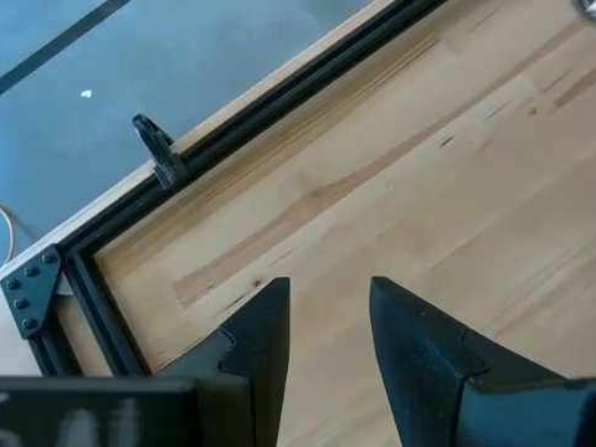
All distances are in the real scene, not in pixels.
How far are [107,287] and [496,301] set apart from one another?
0.33 meters

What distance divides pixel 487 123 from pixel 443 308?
159mm

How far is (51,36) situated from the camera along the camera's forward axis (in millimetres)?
1619

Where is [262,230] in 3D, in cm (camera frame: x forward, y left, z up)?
(34.9, 3.0, -0.6)

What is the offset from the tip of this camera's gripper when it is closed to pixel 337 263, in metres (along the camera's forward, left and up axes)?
(0.222, -0.022, -0.013)

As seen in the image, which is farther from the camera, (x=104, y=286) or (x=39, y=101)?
(x=39, y=101)

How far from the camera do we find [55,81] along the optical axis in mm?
1556

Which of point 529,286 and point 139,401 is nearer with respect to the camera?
point 139,401

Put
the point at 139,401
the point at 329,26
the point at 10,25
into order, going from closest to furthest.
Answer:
1. the point at 139,401
2. the point at 329,26
3. the point at 10,25

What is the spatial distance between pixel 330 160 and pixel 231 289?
0.14m

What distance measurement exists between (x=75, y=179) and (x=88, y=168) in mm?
63

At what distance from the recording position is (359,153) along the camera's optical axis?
1.147 feet

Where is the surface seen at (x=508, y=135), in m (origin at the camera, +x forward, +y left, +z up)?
(0.331, -0.174, 0.072)

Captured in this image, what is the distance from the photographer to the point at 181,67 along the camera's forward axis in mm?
1458

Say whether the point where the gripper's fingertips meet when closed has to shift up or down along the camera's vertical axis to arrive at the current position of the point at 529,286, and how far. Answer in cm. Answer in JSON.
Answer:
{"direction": "down", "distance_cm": 2.8}

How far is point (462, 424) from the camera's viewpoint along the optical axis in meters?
0.06

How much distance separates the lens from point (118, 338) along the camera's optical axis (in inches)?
13.01

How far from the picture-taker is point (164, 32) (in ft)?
4.96

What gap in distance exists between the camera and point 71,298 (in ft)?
1.16

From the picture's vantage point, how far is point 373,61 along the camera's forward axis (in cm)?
36.8

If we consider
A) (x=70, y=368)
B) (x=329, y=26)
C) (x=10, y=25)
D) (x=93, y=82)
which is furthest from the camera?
(x=10, y=25)

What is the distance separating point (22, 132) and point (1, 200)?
274mm

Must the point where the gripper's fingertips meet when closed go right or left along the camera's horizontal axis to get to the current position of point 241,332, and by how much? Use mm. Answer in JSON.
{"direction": "left", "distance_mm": 21}

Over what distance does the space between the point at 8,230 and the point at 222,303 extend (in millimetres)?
1466

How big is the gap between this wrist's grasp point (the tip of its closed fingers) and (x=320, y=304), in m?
0.22

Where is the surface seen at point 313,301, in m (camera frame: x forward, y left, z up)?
(0.327, -0.013, -0.063)
